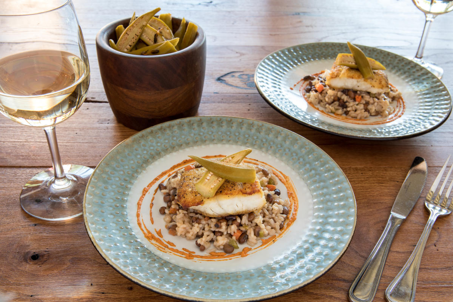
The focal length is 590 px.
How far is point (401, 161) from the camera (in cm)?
70.3
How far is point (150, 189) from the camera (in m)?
0.614
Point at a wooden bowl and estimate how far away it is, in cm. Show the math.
Position in the image: (151, 80)
Edge pixels: (100, 74), (202, 85)
Apparent size = sqrt((202 - 100)^2 + (85 - 74)^2) = 103 px
Actual size: about 11.9 cm
Depth = focal length * actual size / apparent size = 590 * 11.9 / 103 = 68.2 cm
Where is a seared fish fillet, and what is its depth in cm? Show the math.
Position in the image: (222, 198)
Edge pixels: (177, 191), (265, 202)
Apparent size = sqrt((265 - 177)^2 + (202 - 191)^2) = 89 px
Actual size: about 8.8 cm
Depth = focal length * actual size / apparent size = 590 * 8.8 / 89 = 58.3 cm
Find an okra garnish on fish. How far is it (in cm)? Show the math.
Position in the image: (215, 180)
Edge pixels: (199, 193), (249, 148)
Apparent size = sqrt((249 - 199)^2 + (193 - 148)^2) = 67 px
Actual size: about 6.6 cm
Depth = focal length * actual size / apparent size = 590 * 6.6 / 67 = 58.1 cm
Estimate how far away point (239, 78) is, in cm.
86.8
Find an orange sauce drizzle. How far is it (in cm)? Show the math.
Position in the image: (211, 255)
Edge pixels: (139, 225), (298, 206)
Apparent size = sqrt((298 - 139)^2 + (225 - 206)^2) = 160 px
Actual size: about 15.5 cm
Depth = focal length * actual size / apparent size = 590 * 15.5 / 160 = 57.2 cm
